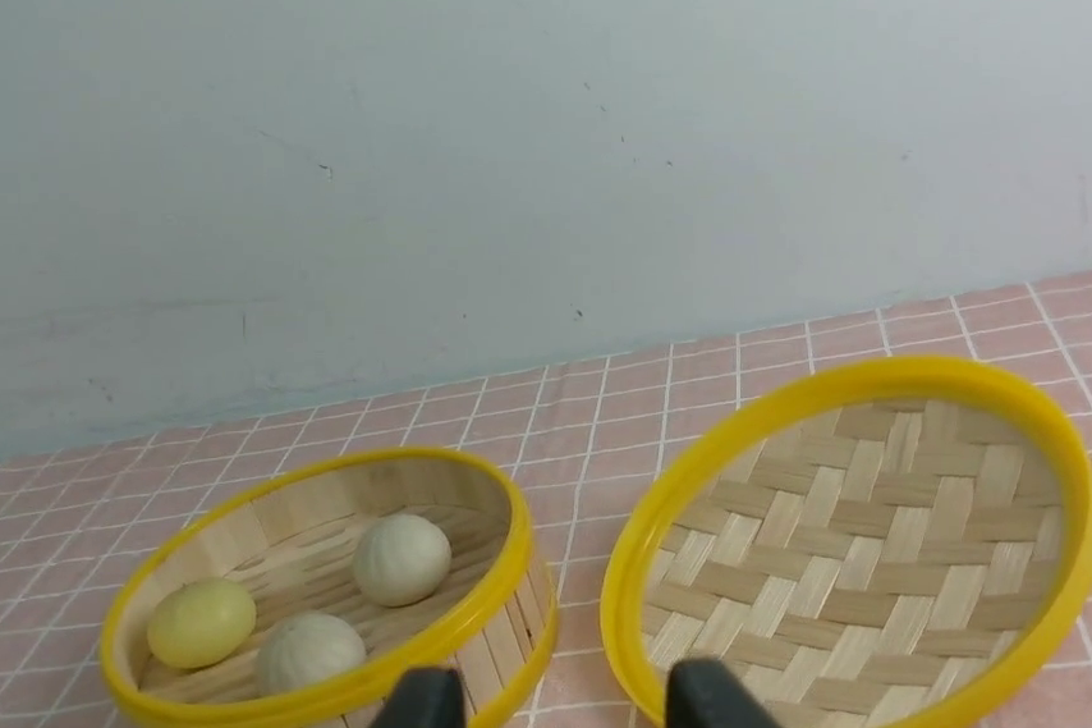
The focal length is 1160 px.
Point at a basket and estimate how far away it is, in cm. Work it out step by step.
Location: (861, 548)
Edge pixels: (620, 680), (1088, 456)
Apparent size = √((1088 - 620)² + (680 - 456)²) = 519 px
Real size ≈ 22.1 cm
Distance from the camera = focal length · real size / apparent size = 1160 · 22.1 / 519 = 49.4 cm
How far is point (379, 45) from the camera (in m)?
0.782
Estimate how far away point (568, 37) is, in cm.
76.3
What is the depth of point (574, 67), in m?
0.772
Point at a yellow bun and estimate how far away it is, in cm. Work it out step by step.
Location: (201, 622)
Edge pixels: (153, 651), (249, 596)
Apparent size = √((249 - 153)² + (651 - 596)²) = 111 px
Real size ≈ 5.5 cm
Distance from the camera = focal length · real size / apparent size = 1160 · 5.5 / 111 = 57.5 cm
